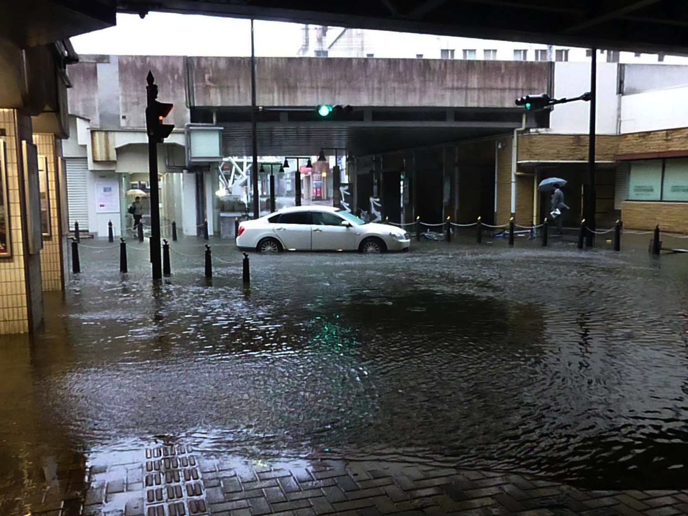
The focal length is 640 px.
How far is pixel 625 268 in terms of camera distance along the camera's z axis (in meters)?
15.5

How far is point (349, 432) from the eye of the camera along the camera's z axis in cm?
532

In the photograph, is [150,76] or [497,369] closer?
[497,369]

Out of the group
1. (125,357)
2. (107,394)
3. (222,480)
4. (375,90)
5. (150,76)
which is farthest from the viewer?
(375,90)

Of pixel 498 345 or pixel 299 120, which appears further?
pixel 299 120

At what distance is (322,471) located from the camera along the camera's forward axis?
4558mm

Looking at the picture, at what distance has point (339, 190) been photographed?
42886mm

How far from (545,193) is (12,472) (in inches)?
1109

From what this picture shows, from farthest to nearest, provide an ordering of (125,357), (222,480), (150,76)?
(150,76)
(125,357)
(222,480)

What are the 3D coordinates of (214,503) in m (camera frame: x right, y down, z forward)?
(-0.83, 1.57, 4.10)

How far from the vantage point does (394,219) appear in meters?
42.0

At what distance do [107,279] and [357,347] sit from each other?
8362mm

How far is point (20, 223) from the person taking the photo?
8.64 metres

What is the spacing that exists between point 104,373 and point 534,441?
4.58 metres

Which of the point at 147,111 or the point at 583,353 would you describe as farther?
the point at 147,111

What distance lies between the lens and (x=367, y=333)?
8886 millimetres

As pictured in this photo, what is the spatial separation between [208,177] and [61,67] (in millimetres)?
20031

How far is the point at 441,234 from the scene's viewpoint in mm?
27944

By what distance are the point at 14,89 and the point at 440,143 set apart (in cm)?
2841

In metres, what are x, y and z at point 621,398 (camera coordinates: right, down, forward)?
(2.70, 1.37, 6.14)

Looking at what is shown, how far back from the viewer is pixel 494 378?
678 cm

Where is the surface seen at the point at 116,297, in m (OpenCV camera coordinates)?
(-4.24, 0.74, 11.92)

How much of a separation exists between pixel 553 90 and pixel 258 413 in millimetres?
25546
